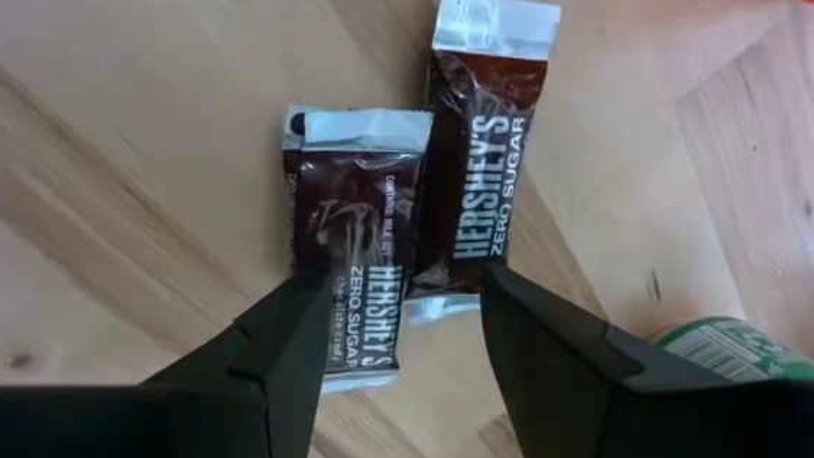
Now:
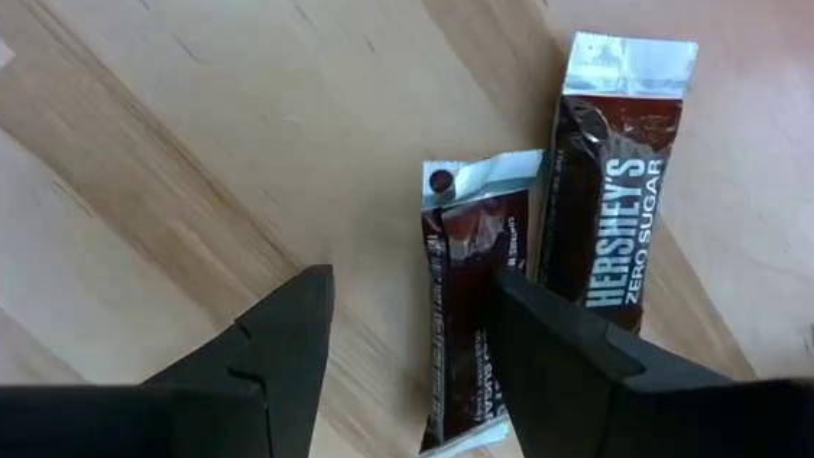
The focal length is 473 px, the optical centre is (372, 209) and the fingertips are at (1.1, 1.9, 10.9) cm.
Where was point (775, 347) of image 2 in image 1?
[624, 292]
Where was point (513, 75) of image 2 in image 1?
[386, 26]
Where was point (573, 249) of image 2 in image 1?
[440, 202]
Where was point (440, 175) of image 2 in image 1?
[301, 117]
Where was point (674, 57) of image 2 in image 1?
[540, 18]
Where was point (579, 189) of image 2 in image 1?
[446, 144]
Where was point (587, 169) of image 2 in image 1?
[456, 125]
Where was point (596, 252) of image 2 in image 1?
[462, 205]
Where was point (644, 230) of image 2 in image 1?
[507, 185]
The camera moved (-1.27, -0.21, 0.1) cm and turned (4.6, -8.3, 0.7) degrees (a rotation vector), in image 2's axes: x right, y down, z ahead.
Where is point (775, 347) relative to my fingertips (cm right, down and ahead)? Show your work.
Same point in image 1: (624, 292)
Lens distortion: small
With the camera's turn undone = (624, 292) rotated by (-4.6, 8.3, -0.7) degrees = (727, 338)
Parallax in x = 727 - 775 = -48 px
Pixels from centre = 727 - 372 = 355 px
Depth = (focal length * move right - pixels from centre * move ahead) / parallax = (473 * (-1.27) - 355 * 0.1) / (-48) = (-600.71 - 35.5) / (-48) = -636.21 / (-48) = 13.3 cm
Right of the camera ≈ 11.5 cm
Down from the camera ≈ 3.9 cm
Offset = (right, down, depth) - fingertips = (11.5, 3.9, 13.3) - (1.1, 1.9, 10.9) = (10.4, 2.0, 2.4) cm
Between the fingers? no
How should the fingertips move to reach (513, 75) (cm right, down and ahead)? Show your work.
Same point in image 1: (386, 26)
Lens distortion: small
With the camera's turn undone = (386, 26) rotated by (-4.6, 8.3, -0.7) degrees = (452, 66)
Parallax in x = 452 - 513 = -61 px
Pixels from centre = 452 - 372 = 80 px
Depth = (focal length * move right - pixels from centre * move ahead) / parallax = (473 * (-1.27) - 80 * 0.1) / (-61) = (-600.71 - 8) / (-61) = -608.71 / (-61) = 10.0 cm
Right of the camera = (x - centre x) * depth / focal length = (513 - 372) * 10.0 / 473 = 3.0 cm
Down from the camera = (y - centre y) * depth / focal length = (75 - 209) * 10.0 / 473 = -2.8 cm
Offset = (right, down, depth) - fingertips = (3.0, -2.8, 10.0) - (1.1, 1.9, 10.9) = (1.9, -4.7, -0.9) cm
Between the fingers? no
